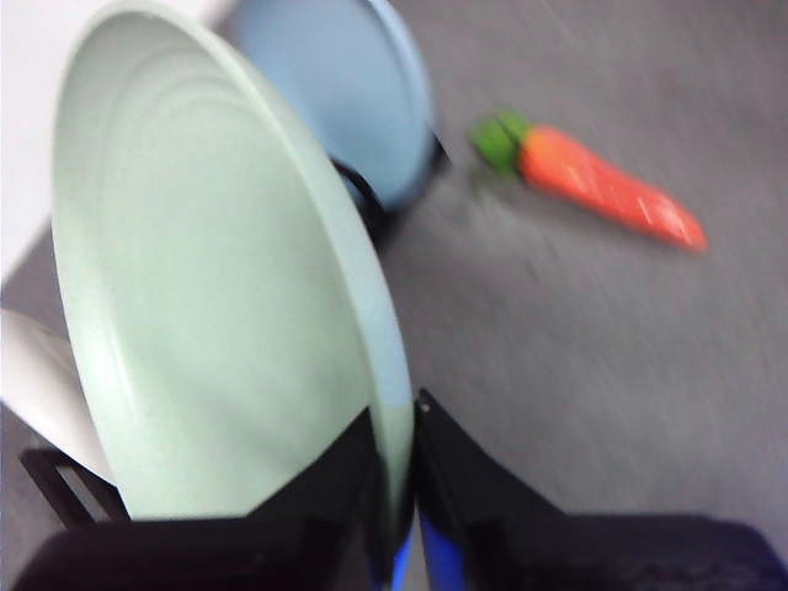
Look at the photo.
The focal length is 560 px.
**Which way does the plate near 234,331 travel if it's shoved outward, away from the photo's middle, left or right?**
left

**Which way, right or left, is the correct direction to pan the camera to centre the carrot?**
right

